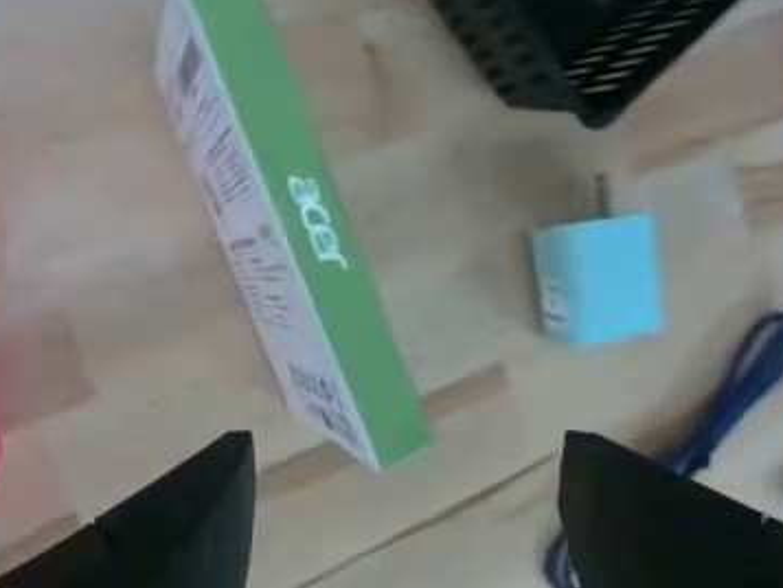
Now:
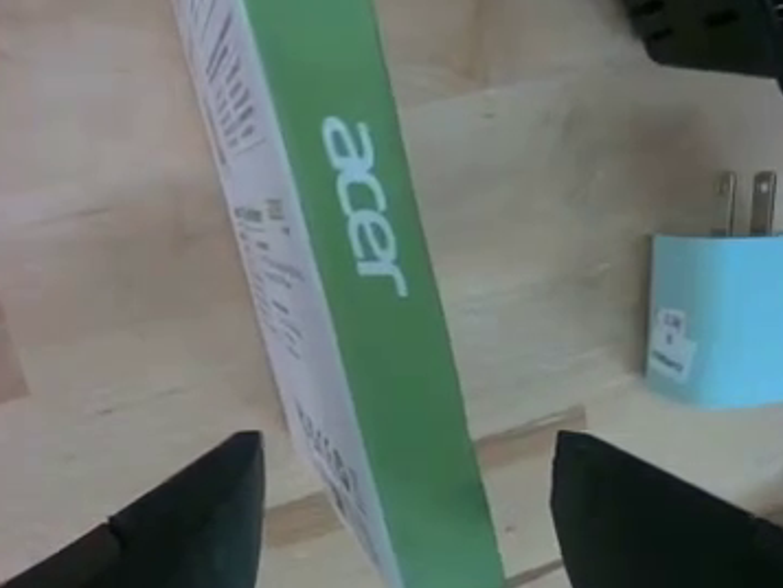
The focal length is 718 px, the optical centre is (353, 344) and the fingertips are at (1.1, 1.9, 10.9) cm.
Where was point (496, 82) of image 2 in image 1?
[400, 135]
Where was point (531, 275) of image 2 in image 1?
[448, 267]
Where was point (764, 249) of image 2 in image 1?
[603, 228]
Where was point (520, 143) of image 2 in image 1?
[422, 175]
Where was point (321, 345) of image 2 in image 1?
[304, 307]
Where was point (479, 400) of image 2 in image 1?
[423, 365]
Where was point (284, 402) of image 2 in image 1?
[278, 377]
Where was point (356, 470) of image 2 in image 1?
[344, 405]
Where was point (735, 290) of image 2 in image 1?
[590, 260]
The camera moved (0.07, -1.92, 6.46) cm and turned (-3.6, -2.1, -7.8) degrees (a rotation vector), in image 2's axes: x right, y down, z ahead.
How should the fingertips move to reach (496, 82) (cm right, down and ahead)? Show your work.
Match in image 1: (400, 135)
Lens distortion: small
Without the rotation = (400, 135) rotated by (3.6, 2.1, 7.8) degrees = (459, 95)
Disparity in x = 459 - 496 = -37 px
Pixels from centre = 459 - 353 = 106 px
Depth = (focal length * move right - pixels from centre * move ahead) / disparity = (718 * 0.07 - 106 * 6.46) / (-37) = (50.26 - 684.76) / (-37) = -634.5 / (-37) = 17.1 cm
Right of the camera = (x - centre x) * depth / focal length = (496 - 353) * 17.1 / 718 = 3.4 cm
Down from the camera = (y - centre y) * depth / focal length = (82 - 344) * 17.1 / 718 = -6.2 cm
From the fingertips = (right, down, depth) - fingertips = (3.4, -6.2, 17.1) - (1.1, 1.9, 10.9) = (2.3, -8.1, 6.2) cm
Would closing now pinch that exact spot? no
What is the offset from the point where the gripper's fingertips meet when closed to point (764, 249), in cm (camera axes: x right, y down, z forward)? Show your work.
Match in image 1: (603, 228)
Lens distortion: small
Without the rotation = (603, 228) rotated by (3.6, 2.1, 7.8) degrees = (653, 217)
Disparity in x = 653 - 764 = -111 px
Pixels from centre = 653 - 353 = 300 px
Depth = (focal length * move right - pixels from centre * move ahead) / disparity = (718 * 0.07 - 300 * 6.46) / (-111) = (50.26 - 1938) / (-111) = -1887.74 / (-111) = 17.0 cm
Right of the camera = (x - centre x) * depth / focal length = (764 - 353) * 17.0 / 718 = 9.7 cm
Down from the camera = (y - centre y) * depth / focal length = (249 - 344) * 17.0 / 718 = -2.2 cm
From the fingertips = (right, down, depth) - fingertips = (9.7, -2.2, 17.0) - (1.1, 1.9, 10.9) = (8.6, -4.1, 6.1) cm
Would closing now pinch that exact spot? no
